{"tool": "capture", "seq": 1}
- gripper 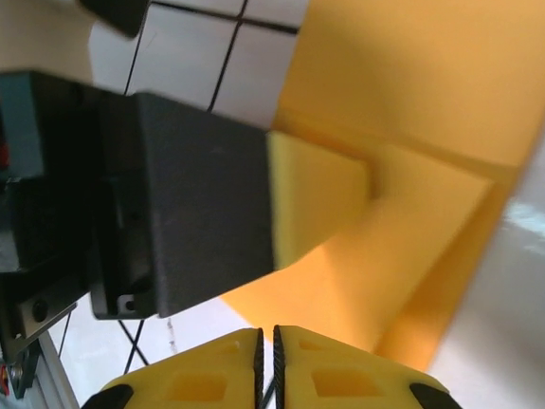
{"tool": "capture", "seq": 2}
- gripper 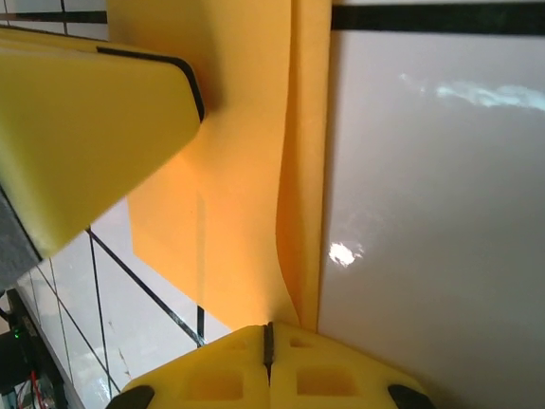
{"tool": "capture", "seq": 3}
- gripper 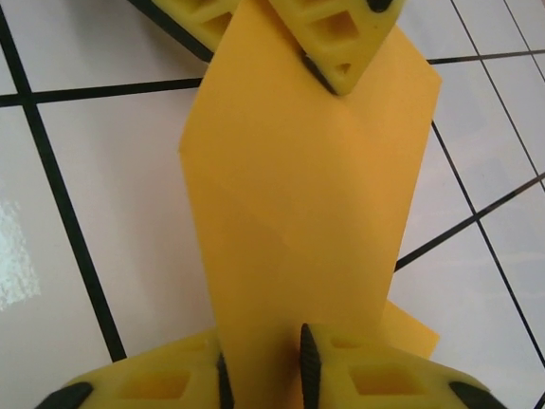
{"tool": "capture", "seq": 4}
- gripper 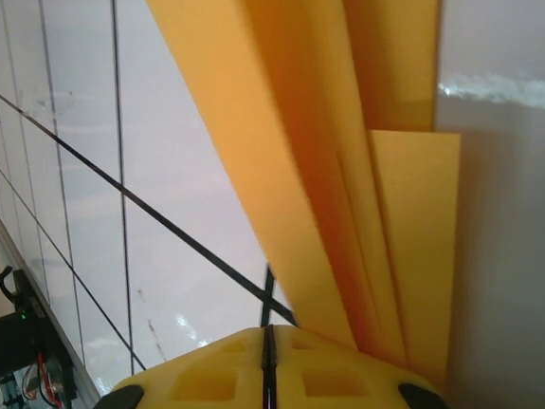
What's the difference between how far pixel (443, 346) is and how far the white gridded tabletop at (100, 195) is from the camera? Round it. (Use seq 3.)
Estimated 0.06 meters.
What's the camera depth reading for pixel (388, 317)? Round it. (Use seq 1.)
Estimated at 0.12 meters.
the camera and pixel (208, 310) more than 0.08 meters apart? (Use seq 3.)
Yes.
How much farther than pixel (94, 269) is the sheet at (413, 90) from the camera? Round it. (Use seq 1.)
Roughly 0.02 meters farther from the camera.
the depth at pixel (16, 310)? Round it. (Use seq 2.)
About 0.46 meters from the camera.
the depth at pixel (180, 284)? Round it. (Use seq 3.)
Approximately 0.12 meters.
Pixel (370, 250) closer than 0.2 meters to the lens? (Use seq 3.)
Yes.
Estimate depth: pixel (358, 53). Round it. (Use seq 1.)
Somewhere near 0.14 meters.
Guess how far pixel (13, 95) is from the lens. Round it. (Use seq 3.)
It's roughly 0.11 meters from the lens.
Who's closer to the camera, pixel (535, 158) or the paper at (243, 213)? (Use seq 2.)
It's pixel (535, 158).
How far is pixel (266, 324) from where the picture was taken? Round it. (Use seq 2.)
Maybe 0.10 meters.
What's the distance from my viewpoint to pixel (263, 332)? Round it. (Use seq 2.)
Depth: 0.08 meters.
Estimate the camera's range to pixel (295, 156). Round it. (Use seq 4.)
Roughly 0.08 meters from the viewpoint.
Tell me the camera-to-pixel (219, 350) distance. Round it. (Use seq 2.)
0.08 meters, roughly.
